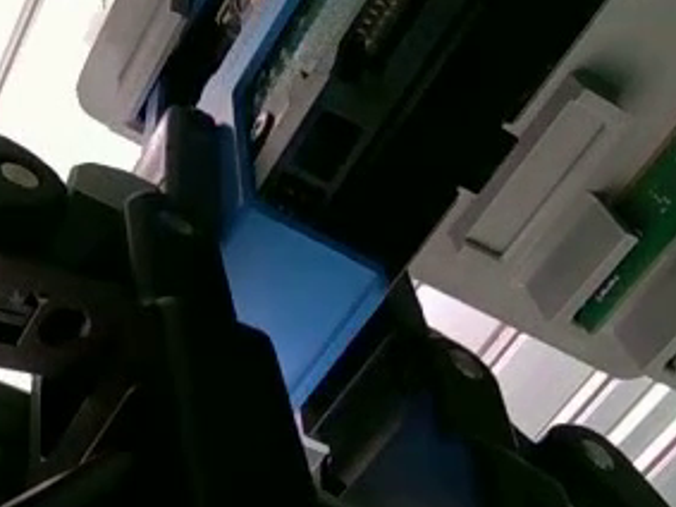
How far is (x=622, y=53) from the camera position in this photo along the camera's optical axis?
0.267 metres

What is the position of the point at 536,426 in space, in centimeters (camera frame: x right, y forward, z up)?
(6.8, 34.3, -6.1)

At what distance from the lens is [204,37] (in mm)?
237

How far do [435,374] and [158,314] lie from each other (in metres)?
0.040

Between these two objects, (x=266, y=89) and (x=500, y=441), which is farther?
(x=266, y=89)

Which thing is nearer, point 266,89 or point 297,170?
point 297,170

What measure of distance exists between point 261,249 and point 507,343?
22.0 centimetres

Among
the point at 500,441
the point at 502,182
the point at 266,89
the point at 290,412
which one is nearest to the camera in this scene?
the point at 290,412

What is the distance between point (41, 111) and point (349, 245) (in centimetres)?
17.3

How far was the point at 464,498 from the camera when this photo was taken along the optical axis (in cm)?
9.9

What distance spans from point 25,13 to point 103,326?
6.74 inches

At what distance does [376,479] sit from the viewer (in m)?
0.118

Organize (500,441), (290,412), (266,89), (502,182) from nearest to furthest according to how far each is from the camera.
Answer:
1. (290,412)
2. (500,441)
3. (266,89)
4. (502,182)

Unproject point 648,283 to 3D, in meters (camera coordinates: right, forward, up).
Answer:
(0.094, 0.307, -0.009)

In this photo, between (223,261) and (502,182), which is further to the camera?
(502,182)

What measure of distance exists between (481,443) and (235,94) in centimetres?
6.7

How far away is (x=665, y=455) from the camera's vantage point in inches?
14.04

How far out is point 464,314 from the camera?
31.5cm

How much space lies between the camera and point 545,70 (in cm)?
10.8

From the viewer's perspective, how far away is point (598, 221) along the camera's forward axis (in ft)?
0.930

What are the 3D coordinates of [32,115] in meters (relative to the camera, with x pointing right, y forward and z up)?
(-0.088, 0.264, 0.040)

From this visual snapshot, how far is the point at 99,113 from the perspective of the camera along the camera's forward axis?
0.255m
